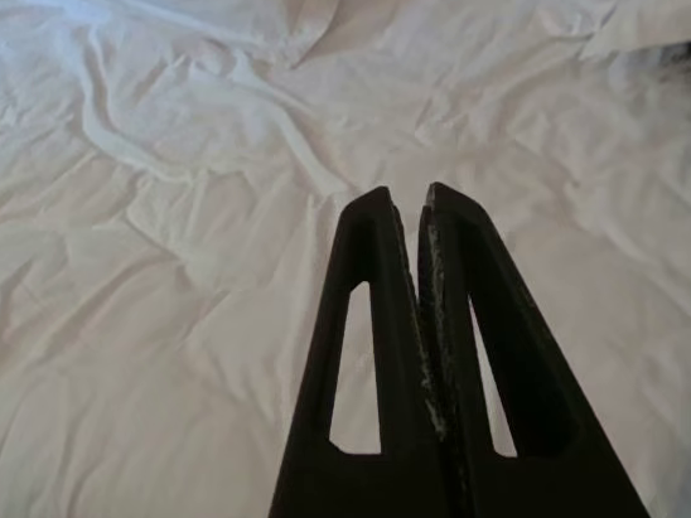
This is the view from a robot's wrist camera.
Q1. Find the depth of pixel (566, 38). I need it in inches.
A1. 41.7

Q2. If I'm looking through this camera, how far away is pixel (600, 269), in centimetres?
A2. 77.2

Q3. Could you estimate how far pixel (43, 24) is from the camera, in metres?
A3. 1.148

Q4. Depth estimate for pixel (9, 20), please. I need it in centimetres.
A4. 116.4

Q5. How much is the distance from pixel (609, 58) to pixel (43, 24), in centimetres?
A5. 78.0

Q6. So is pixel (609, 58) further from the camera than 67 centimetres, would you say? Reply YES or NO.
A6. YES.

